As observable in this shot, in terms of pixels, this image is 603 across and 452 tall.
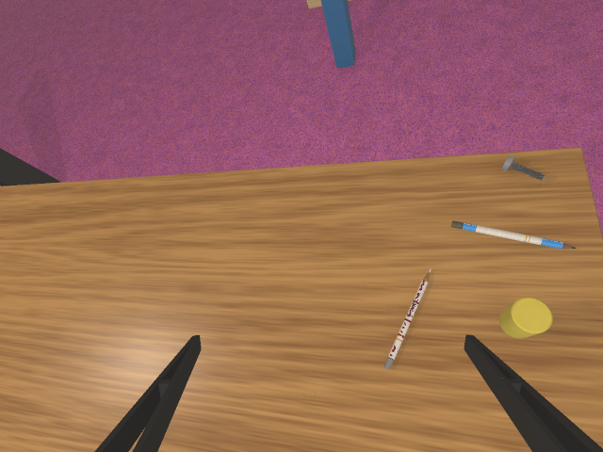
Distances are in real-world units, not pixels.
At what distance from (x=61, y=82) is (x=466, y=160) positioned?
2.758m

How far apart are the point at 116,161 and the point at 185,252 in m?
1.615

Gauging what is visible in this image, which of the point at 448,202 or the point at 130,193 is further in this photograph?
the point at 130,193

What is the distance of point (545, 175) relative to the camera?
16.26 inches

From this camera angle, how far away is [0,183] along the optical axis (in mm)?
1603

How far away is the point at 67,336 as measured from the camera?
20.98 inches

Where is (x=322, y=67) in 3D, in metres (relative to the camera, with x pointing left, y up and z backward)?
(-0.105, 0.787, -1.711)

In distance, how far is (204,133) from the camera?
1.762 metres

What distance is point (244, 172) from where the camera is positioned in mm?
560

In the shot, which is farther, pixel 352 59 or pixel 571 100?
pixel 352 59

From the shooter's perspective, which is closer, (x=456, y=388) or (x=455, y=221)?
(x=456, y=388)

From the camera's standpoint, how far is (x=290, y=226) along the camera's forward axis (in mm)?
499

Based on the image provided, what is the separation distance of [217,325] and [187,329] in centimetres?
4.5

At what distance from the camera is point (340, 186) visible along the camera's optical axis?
50.1 centimetres

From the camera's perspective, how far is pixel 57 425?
1.577ft

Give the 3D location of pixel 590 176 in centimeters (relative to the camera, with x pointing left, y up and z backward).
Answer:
(-98.0, 16.8, -117.2)

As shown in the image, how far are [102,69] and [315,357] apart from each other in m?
2.544
